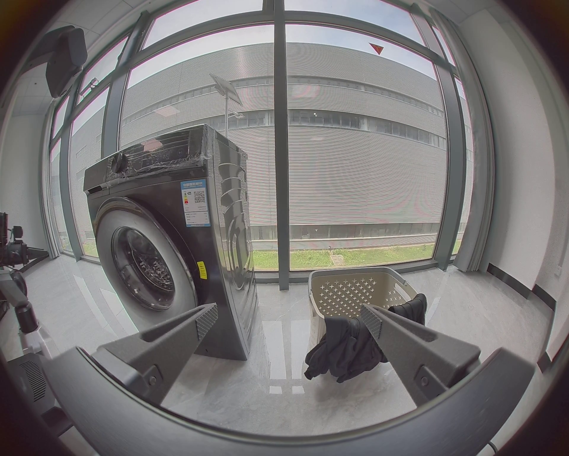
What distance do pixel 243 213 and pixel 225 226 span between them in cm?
20.5

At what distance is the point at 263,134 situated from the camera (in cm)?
85.5

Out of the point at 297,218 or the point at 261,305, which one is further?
the point at 297,218

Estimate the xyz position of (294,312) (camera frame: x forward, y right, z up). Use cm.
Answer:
(80.6, 5.4, -47.9)

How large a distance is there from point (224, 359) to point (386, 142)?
5.074 ft

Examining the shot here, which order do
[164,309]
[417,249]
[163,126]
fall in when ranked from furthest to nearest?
[417,249] > [163,126] > [164,309]

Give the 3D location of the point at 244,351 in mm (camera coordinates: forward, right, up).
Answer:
(488, -159, -481)

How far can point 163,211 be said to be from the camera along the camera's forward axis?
324mm

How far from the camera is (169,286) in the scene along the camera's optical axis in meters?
0.472

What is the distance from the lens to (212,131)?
30.5cm

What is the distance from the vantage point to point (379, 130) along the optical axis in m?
0.840

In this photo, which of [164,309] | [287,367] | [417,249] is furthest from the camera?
[417,249]

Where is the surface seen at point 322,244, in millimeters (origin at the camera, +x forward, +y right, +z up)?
(1080, 267, -118)

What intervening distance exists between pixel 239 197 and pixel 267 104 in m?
0.710

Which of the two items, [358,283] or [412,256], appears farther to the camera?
[412,256]

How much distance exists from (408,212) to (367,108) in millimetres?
830

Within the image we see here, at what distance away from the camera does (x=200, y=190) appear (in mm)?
313

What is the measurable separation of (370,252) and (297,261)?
22.95 inches

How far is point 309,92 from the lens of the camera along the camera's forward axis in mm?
771

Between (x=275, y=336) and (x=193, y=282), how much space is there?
536 mm

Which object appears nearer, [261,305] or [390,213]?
[261,305]

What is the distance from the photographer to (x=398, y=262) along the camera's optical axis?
114.3cm

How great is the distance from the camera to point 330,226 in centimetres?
104.3
